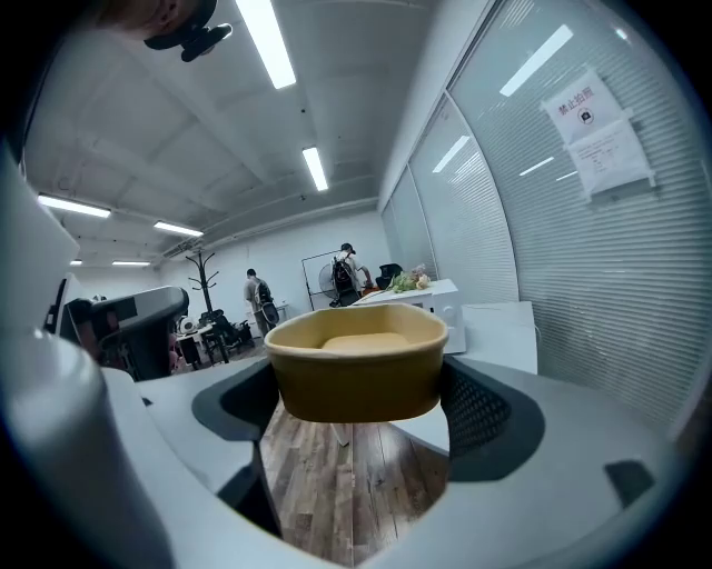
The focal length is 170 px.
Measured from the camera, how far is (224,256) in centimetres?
483.7

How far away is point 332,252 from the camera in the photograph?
4.84m

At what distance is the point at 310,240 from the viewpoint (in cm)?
482.6

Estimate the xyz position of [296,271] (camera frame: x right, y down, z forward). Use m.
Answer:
(-1.821, -0.276, 4.874)

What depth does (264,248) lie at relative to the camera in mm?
4840

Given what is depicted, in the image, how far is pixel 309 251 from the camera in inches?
190.63

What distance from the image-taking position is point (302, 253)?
484.6 cm

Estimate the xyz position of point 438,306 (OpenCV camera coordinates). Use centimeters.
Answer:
(33.4, 10.4, 64.3)

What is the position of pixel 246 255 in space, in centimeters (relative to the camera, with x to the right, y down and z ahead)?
(-358.6, -83.9, 484.8)

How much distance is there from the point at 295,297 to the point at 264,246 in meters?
1.90

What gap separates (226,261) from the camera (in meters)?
4.85

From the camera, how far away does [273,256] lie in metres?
4.85

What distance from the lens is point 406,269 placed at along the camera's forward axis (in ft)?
12.00
